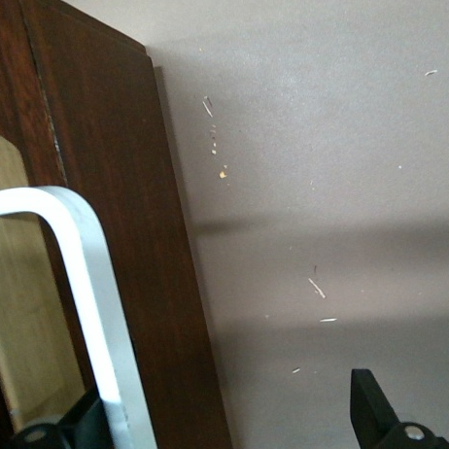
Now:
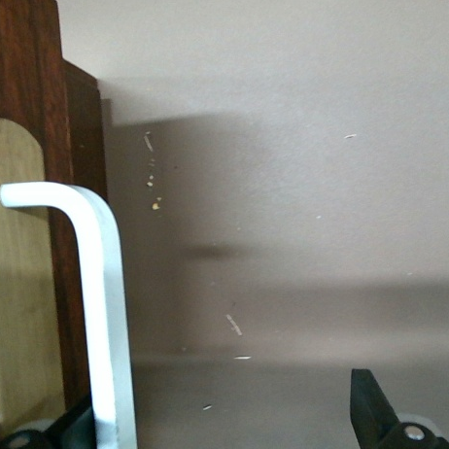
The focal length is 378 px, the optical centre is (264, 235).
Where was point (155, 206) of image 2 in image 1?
[222, 175]
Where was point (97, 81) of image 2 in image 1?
[146, 47]
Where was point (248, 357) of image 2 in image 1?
[334, 318]
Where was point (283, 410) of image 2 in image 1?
[374, 368]
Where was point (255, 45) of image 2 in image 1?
out of view
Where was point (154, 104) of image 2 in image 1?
[208, 65]
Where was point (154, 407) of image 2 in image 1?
[242, 374]
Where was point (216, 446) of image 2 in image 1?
[308, 406]
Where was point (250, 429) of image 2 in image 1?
[341, 388]
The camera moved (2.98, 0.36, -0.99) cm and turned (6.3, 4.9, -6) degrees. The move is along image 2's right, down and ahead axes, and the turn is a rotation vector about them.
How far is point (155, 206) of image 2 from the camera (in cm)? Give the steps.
Same point in image 1: (222, 175)
Lens distortion: small
With the camera's turn undone = (222, 175) rotated by (-6.3, -4.9, 6) degrees = (194, 211)
Shift in x = 194 − 155 = 39 px
Pixels from centre = 194 − 264 = -70 px
Depth = (focal length × move right − pixels from centre × move ahead) ÷ shift = (378 × 2.98 − (-70) × (-0.99)) ÷ 39 = (1126.44 − 69.3) ÷ 39 = 1057.14 ÷ 39 = 27.1 cm
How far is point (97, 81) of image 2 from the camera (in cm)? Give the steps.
Same point in image 1: (146, 47)
Lens distortion: small
With the camera's turn undone = (146, 47) rotated by (-6.3, -4.9, 6) degrees = (134, 79)
Shift in x = 134 − 97 = 37 px
Pixels from centre = 134 − 264 = -130 px
Depth = (focal length × move right − pixels from centre × move ahead) ÷ shift = (378 × 2.98 − (-130) × (-0.99)) ÷ 37 = (1126.44 − 128.7) ÷ 37 = 997.74 ÷ 37 = 27.0 cm
